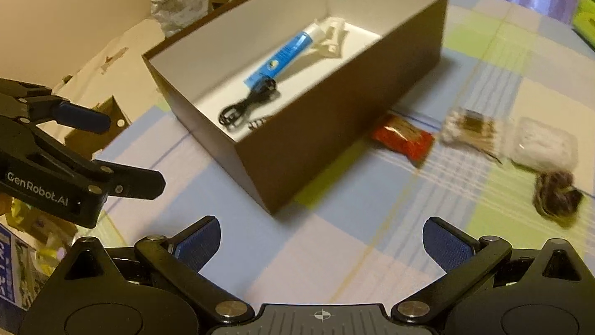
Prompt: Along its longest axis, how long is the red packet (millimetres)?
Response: approximately 63 mm

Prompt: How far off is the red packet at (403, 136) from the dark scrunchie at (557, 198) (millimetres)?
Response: approximately 183 mm

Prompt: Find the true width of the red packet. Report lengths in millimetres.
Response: approximately 36 mm

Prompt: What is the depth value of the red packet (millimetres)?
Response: approximately 324 mm

